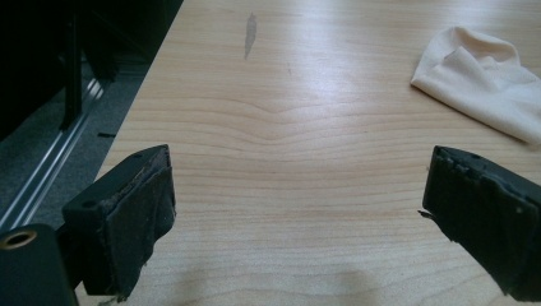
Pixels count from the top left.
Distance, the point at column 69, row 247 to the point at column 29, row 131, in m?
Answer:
1.243 m
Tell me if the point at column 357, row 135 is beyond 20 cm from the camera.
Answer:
Nope
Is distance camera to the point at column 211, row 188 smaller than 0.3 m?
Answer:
Yep
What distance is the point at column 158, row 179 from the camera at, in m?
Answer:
0.082 m
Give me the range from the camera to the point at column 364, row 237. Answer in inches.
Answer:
5.0 in
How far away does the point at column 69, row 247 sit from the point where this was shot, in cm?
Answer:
6.0 cm
